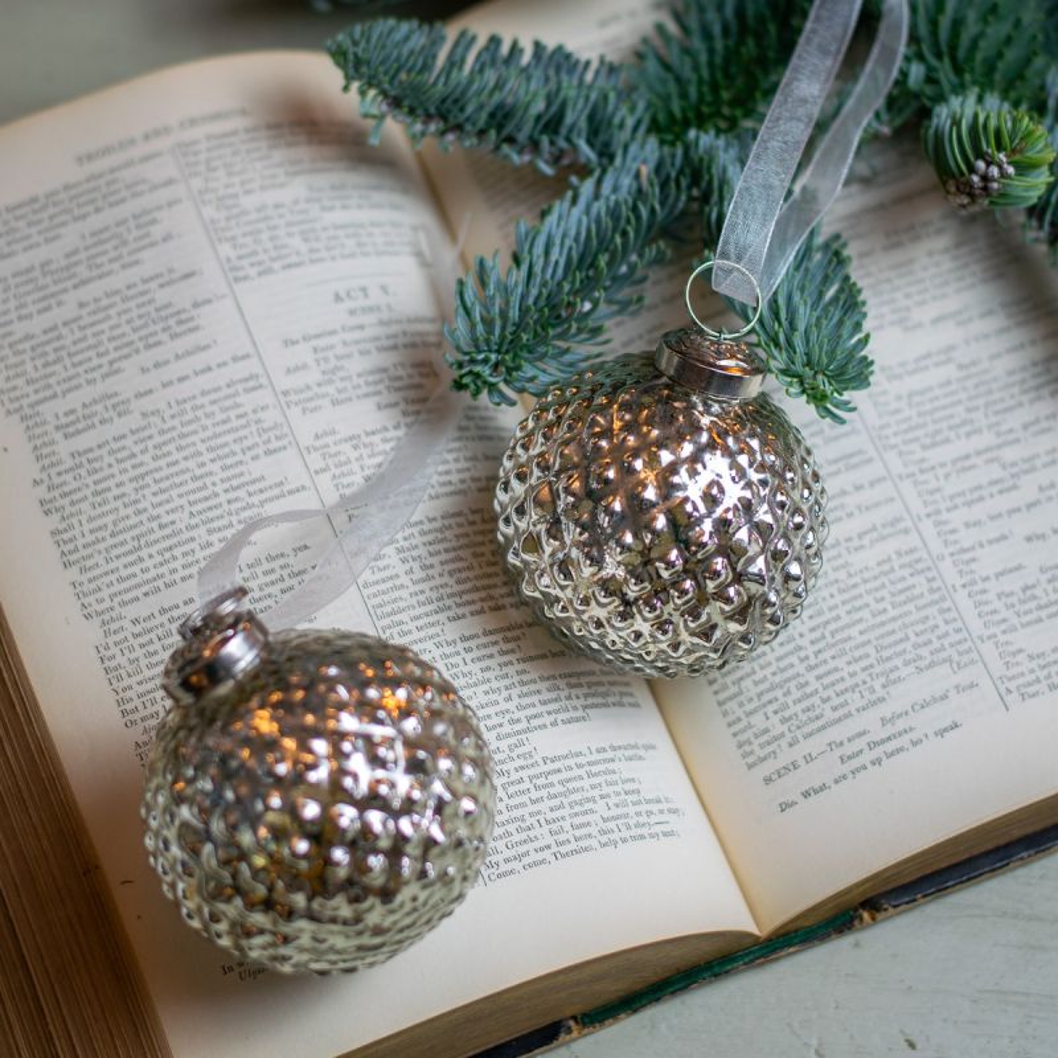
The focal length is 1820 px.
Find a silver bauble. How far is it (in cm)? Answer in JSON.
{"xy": [314, 792], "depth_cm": 38.0}
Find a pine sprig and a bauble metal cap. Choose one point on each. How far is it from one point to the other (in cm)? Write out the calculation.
Pine sprig: at (488, 93), depth ≈ 47.8 cm
Bauble metal cap: at (214, 648), depth ≈ 39.2 cm
Difference across the image ≈ 15.2 cm
Depth difference = 47.8 - 39.2 = 8.6 cm
Distance = sqrt(difference across the image^2 + depth difference^2) = sqrt(15.2^2 + 8.6^2) = 17.5 cm
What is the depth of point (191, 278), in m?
0.479
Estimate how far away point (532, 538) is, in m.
0.433
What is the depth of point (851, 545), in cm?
48.1
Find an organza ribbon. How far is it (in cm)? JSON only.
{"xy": [369, 497], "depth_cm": 46.2}
